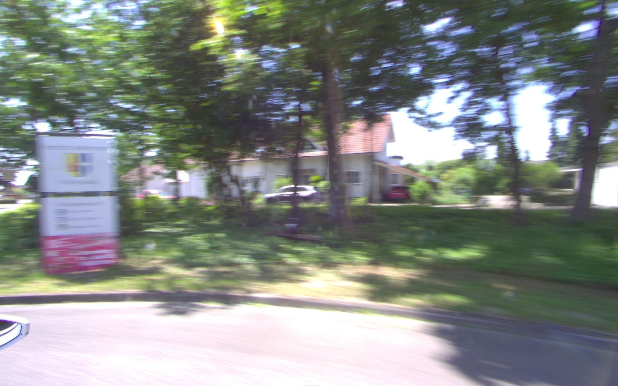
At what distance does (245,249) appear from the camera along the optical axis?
22.7 feet

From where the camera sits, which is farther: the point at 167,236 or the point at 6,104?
the point at 6,104

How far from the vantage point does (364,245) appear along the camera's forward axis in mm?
6555

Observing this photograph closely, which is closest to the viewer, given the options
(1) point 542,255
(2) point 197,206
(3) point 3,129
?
(1) point 542,255

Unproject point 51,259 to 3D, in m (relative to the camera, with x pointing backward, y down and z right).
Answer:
(-5.95, 1.10, -4.86)

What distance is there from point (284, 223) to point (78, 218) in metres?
6.37

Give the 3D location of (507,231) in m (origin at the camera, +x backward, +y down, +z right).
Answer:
(-7.77, 0.76, 4.88)

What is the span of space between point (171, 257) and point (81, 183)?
2.16m

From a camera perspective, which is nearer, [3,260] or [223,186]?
[3,260]

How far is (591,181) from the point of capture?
24.9 feet

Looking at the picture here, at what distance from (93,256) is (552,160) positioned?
65.5 m

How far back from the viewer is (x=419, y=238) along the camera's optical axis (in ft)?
25.6

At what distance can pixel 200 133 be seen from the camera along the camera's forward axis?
994 centimetres

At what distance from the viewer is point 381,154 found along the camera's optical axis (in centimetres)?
2966

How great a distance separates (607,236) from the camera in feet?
19.7

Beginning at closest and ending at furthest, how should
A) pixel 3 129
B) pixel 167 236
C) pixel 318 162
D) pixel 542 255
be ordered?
pixel 542 255 → pixel 167 236 → pixel 3 129 → pixel 318 162

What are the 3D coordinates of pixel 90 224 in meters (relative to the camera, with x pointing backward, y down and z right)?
(-6.15, 0.47, -4.26)

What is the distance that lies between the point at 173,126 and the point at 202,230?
13.2 ft

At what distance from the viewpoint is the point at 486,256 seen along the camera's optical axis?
5.88 meters

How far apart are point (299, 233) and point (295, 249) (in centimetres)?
157

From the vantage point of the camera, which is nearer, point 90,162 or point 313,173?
point 90,162

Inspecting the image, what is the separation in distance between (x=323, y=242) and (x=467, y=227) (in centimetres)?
449

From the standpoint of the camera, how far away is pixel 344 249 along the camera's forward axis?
6583 mm
